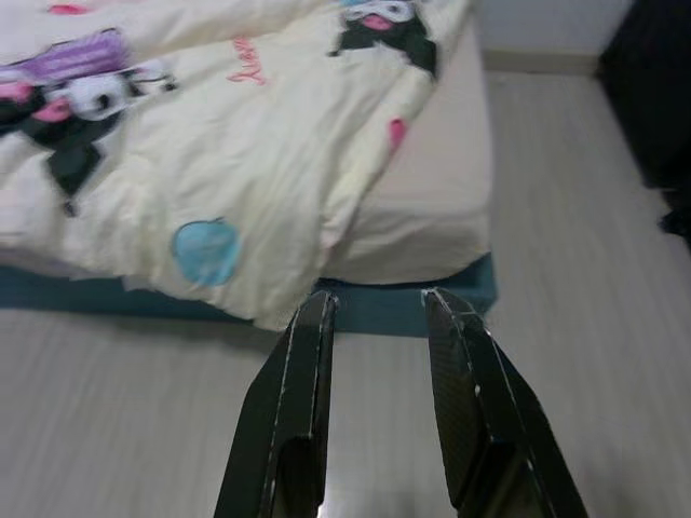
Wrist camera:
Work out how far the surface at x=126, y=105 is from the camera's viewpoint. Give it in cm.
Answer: 51.5 centimeters.
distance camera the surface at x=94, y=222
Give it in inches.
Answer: 19.1 inches.
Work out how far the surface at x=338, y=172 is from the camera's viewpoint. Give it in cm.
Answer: 52.2 centimeters.
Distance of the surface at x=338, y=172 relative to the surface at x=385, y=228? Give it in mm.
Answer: 91 millimeters.
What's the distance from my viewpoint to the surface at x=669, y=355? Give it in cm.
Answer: 85.4 centimeters.
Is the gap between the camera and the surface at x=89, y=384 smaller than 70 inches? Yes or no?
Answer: Yes.
